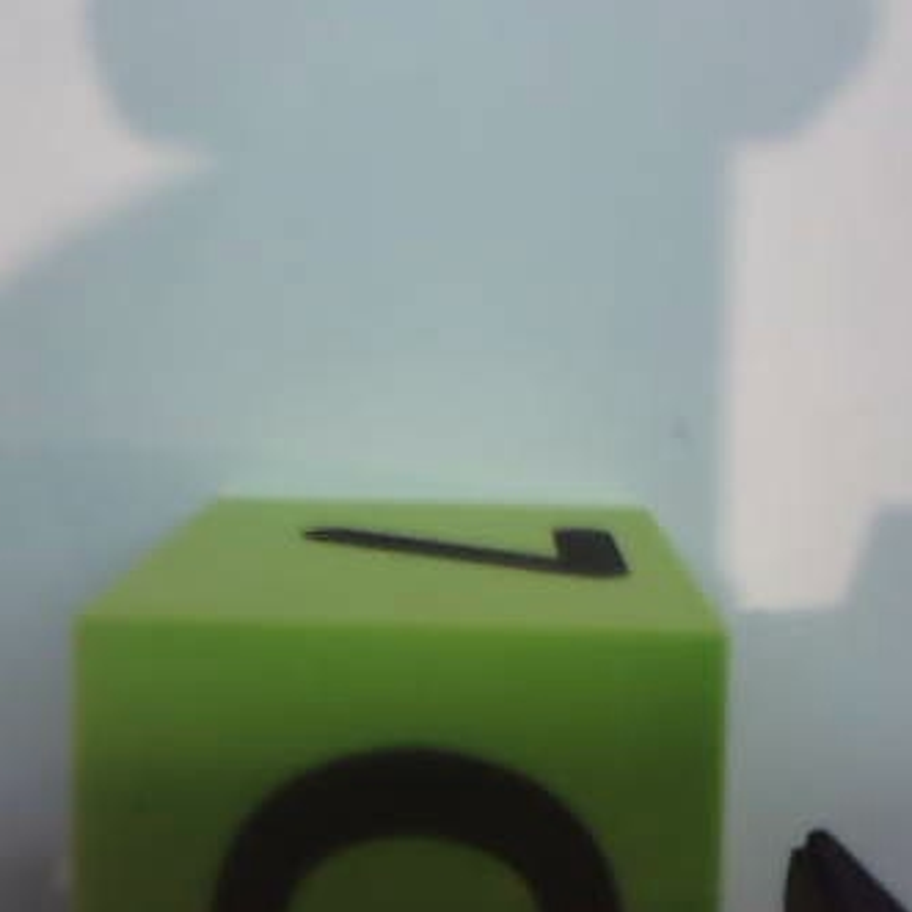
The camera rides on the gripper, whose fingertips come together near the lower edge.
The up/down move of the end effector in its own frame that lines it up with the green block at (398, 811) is 0.5 cm up.
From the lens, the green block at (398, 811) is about 9.5 cm away.
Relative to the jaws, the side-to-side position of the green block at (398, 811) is 0.5 cm to the right.
